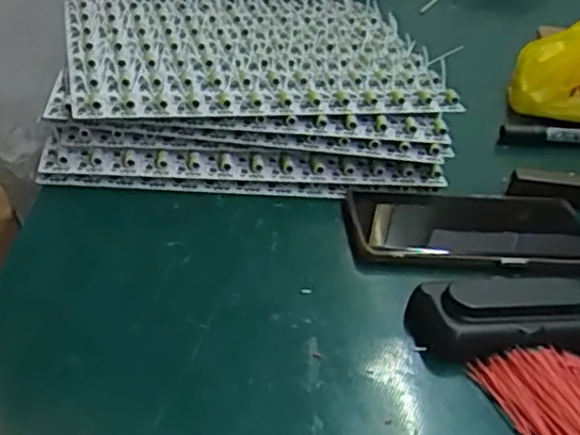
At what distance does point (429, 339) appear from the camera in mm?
400

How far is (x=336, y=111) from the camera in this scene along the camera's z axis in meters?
0.529

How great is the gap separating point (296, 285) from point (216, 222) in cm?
8.0

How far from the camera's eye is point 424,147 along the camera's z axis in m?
0.528

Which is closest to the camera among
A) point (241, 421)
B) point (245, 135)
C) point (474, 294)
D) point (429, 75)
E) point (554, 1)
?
point (241, 421)

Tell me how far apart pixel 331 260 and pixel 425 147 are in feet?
0.416

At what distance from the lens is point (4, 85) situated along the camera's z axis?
4.893 feet

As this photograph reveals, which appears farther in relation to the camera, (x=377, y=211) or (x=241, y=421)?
(x=377, y=211)

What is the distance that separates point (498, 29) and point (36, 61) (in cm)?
90.6

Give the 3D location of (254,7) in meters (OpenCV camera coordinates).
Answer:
(-0.034, -0.201, 0.691)

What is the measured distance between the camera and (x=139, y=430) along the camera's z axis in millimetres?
337

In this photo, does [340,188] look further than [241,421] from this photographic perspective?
Yes

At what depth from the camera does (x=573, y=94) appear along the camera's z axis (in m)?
0.636

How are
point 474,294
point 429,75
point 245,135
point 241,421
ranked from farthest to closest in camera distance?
point 429,75 → point 245,135 → point 474,294 → point 241,421

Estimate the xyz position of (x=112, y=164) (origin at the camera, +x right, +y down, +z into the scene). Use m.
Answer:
(-0.124, -0.037, 0.498)

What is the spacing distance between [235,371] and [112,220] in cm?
15.6

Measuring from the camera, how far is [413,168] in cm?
53.0

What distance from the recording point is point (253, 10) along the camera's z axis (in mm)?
686

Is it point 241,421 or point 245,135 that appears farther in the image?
point 245,135

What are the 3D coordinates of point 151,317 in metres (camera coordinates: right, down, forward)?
(-0.078, 0.056, 0.403)

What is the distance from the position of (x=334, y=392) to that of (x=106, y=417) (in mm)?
114

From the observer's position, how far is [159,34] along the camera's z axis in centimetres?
61.1

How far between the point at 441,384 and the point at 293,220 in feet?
0.529
